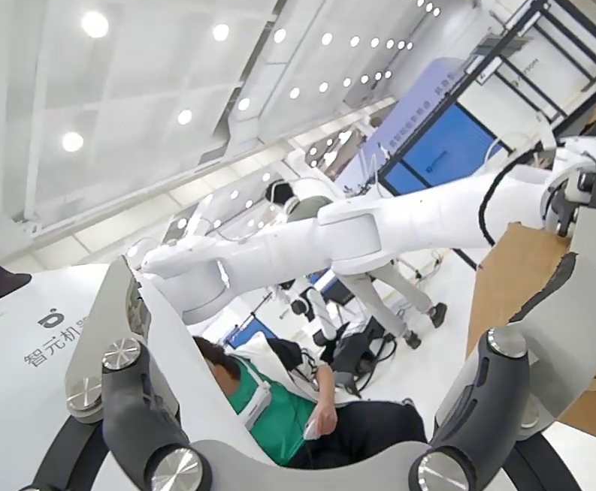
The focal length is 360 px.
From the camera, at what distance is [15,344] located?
0.319 metres

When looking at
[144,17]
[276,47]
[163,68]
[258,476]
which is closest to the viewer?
[258,476]

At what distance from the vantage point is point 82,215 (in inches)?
182.46

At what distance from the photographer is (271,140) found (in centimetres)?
620.2

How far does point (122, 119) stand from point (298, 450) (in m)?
4.179

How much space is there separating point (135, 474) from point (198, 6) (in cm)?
461.0

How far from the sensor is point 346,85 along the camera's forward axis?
636.5cm

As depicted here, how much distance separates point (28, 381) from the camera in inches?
12.03

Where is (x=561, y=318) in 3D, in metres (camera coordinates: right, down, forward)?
(0.062, 0.018, 0.079)

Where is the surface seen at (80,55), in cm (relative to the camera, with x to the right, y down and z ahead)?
(-204.7, -176.6, 336.2)

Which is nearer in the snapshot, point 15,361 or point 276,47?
point 15,361

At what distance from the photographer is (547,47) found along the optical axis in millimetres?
3056

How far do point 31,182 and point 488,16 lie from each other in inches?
258.07

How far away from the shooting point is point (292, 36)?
4.962 m

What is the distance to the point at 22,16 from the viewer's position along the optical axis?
2822 mm

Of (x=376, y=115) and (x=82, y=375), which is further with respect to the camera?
(x=376, y=115)

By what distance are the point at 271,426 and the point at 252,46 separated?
4604 millimetres

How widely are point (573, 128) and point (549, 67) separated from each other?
281.8 centimetres

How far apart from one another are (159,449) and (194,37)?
4.744m

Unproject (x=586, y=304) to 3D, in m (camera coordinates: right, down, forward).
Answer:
(0.070, 0.015, 0.081)

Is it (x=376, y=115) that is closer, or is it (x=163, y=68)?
(x=163, y=68)

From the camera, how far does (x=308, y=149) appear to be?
623.4 centimetres

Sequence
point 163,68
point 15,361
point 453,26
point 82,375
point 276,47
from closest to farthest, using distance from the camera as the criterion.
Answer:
1. point 82,375
2. point 15,361
3. point 163,68
4. point 276,47
5. point 453,26
